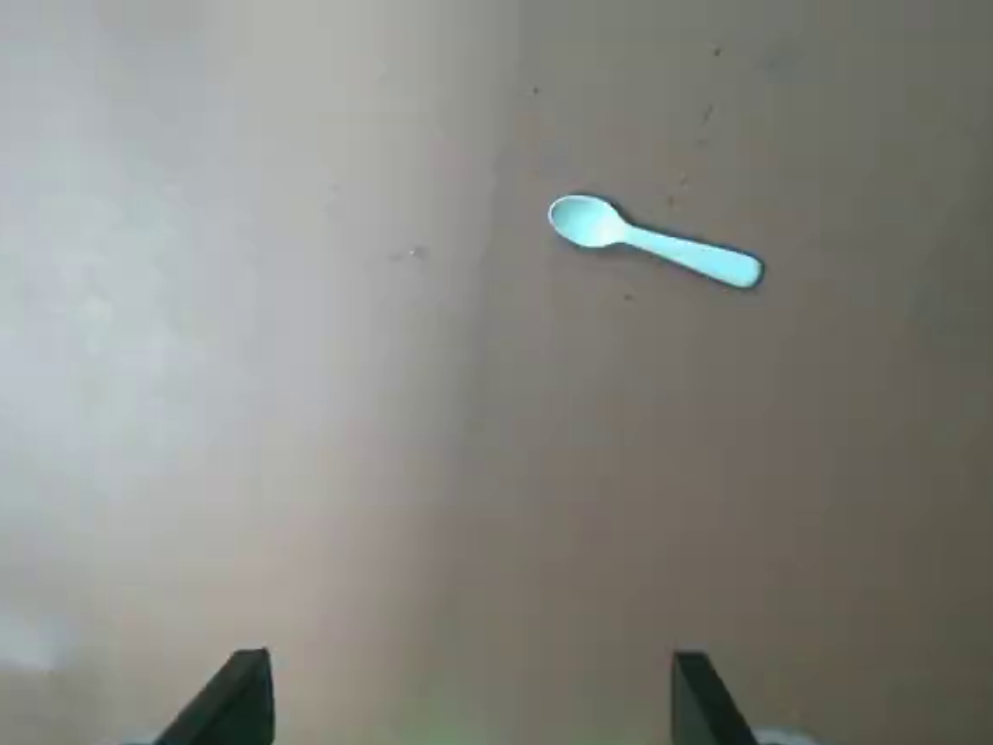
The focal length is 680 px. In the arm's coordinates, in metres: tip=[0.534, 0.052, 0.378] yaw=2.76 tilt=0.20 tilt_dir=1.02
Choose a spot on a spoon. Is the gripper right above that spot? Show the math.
Spoon: pixel (657, 241)
Spot straight below the gripper: (521, 340)
Gap right in the image ≈ 0.096 m
Gap up in the image ≈ 0.072 m
Image right, in the arm's axes = (cos(yaw), sin(yaw)) = (cos(2.76), sin(2.76)) = (-0.928, 0.372)
Image up, in the arm's axes = (-sin(yaw), cos(yaw)) = (-0.372, -0.928)
Move = gap right × image right + gap up × image up = 0.096 × (-0.928, 0.372) + 0.072 × (-0.372, -0.928) = (-0.116, -0.031) m
Target = tip + move = (0.534, 0.052) + (-0.116, -0.031) = (0.418, 0.021) m
Length of the move = √((-0.116)² + (-0.031)²) = 0.120 m
Lined up (within 0.02 m)? 0.120 ≥ 0.02, so no
